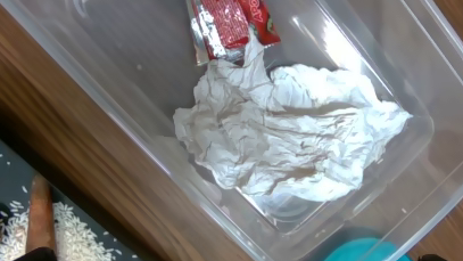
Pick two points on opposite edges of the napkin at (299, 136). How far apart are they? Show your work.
Physical span ~ 15.5 cm
Opposite edges: (207, 68), (361, 183)
Span in the image = sqrt((361 - 207)**2 + (183 - 68)**2) = 192 px
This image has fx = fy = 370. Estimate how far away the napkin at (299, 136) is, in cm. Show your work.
Distance = focal length * physical span / span in the image = 370 * 15.5 / 192 = 29.9 cm
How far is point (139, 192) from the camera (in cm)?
31.9
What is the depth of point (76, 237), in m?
0.313
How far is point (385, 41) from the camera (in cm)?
32.2
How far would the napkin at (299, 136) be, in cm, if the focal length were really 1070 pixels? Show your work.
Distance = focal length * physical span / span in the image = 1070 * 15.5 / 192 = 86.4 cm
